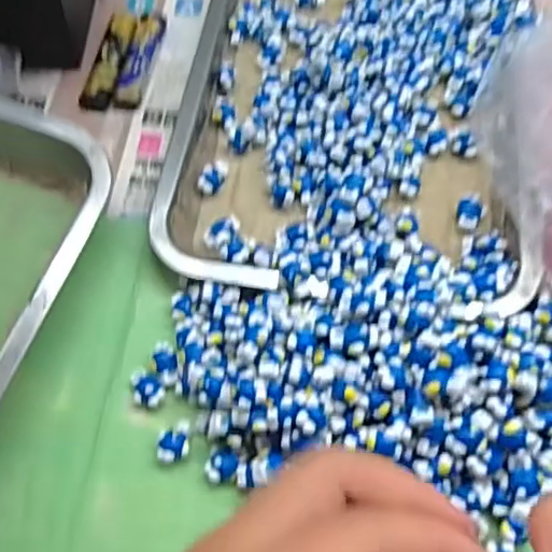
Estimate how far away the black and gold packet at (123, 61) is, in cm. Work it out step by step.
Opposite edges: (143, 12), (106, 110)
Actual span: about 7.2 cm
Apparent span = sqrt((143 - 106)^2 + (110 - 12)^2) = 105 px
Focal length: about 640 px
Distance from the camera = focal length * actual span / apparent span = 640 * 7.2 / 105 = 43.9 cm
